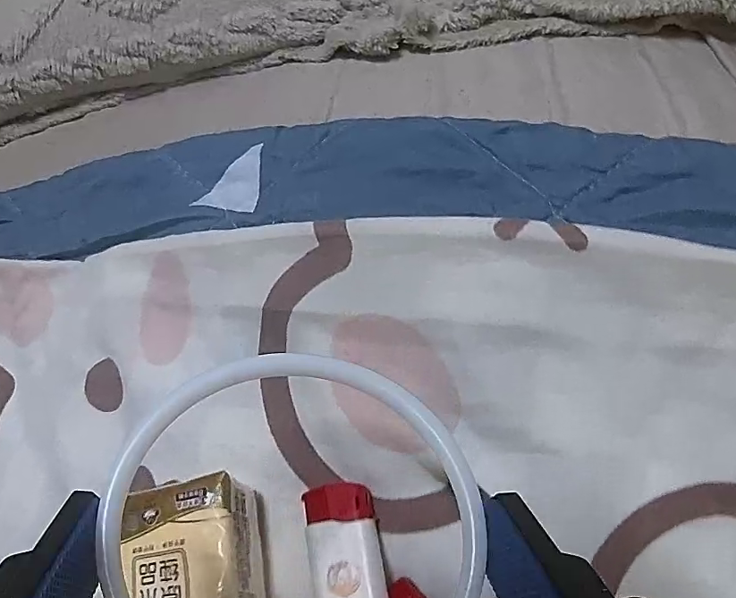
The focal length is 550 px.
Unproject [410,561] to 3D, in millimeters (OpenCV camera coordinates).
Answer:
(15, 82, 160)

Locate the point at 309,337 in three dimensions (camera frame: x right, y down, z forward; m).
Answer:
(-0.020, 0.013, 0.191)

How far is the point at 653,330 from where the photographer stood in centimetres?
16.0

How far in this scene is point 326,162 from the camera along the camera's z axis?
0.24 meters

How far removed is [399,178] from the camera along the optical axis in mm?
229

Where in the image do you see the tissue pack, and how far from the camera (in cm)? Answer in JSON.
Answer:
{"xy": [186, 583], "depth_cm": 14.6}

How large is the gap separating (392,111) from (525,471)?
215mm

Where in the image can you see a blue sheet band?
(384, 165)

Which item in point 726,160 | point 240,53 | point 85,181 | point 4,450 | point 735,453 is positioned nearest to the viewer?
point 735,453

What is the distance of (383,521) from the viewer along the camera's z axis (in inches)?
6.62

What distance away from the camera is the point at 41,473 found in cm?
20.9

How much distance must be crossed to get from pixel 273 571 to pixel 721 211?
0.22m

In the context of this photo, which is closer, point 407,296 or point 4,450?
point 407,296

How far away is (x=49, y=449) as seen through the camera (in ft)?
0.70

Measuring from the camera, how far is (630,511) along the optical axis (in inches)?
5.87

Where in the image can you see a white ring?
(292, 367)

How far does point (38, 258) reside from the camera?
10.80 inches

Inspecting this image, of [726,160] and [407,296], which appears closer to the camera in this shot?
[407,296]

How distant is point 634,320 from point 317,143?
159 mm

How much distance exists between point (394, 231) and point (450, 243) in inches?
0.74
